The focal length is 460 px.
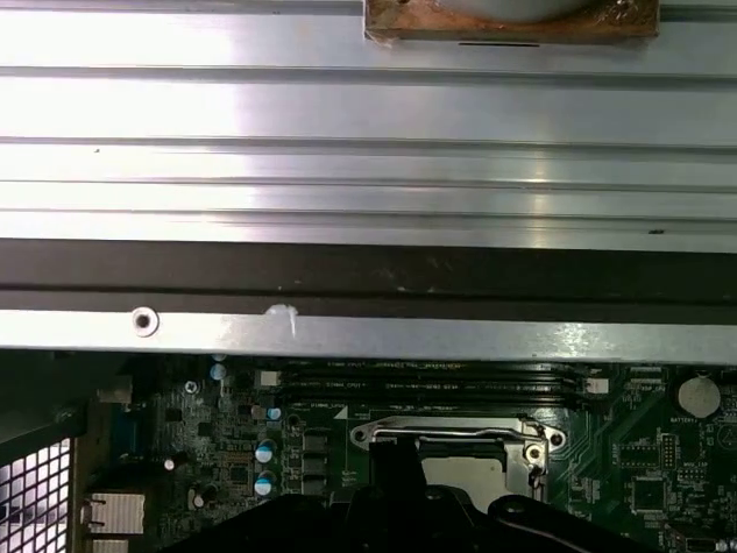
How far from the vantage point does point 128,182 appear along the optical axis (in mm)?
260

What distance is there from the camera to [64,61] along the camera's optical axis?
25.5 cm

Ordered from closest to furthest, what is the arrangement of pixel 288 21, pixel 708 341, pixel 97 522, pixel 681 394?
pixel 708 341 → pixel 97 522 → pixel 681 394 → pixel 288 21

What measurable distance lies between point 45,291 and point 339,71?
8.57 inches

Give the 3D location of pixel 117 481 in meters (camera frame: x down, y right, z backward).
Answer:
(0.090, -0.111, -0.200)

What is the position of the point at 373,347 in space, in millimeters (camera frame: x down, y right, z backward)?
(12, 1, -75)

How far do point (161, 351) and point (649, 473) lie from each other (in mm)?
237

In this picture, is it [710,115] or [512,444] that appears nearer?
[512,444]

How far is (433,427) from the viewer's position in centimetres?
21.8

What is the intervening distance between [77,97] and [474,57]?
22.2 cm

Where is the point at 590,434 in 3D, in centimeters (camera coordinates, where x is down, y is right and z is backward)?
(7.6, 10.7, -22.0)

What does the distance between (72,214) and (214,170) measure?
84 mm

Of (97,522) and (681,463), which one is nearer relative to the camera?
(97,522)

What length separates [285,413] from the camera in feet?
0.725

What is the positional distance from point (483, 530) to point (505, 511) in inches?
0.46

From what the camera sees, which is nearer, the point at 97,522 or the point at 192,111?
the point at 97,522

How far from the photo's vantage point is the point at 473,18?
0.809 ft

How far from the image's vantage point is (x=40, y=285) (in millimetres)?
75

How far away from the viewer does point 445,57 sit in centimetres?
25.6

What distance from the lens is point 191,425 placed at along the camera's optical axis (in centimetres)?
22.1

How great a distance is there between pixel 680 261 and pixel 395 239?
191 millimetres

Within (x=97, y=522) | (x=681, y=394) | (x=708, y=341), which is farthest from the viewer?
(x=681, y=394)

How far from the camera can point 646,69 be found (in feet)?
0.845
